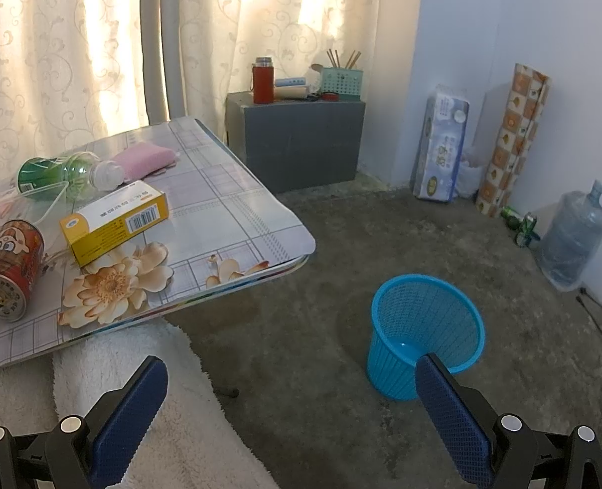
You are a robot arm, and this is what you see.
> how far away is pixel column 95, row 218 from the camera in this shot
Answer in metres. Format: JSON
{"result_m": 0.250}
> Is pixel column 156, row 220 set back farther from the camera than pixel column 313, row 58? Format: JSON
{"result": false}
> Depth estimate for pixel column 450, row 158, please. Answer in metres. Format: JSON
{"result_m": 1.206}
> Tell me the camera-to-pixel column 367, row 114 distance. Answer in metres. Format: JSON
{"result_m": 1.346}
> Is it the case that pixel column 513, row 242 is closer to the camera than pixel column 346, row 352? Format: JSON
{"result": false}
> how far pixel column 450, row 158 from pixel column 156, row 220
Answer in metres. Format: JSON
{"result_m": 1.281}
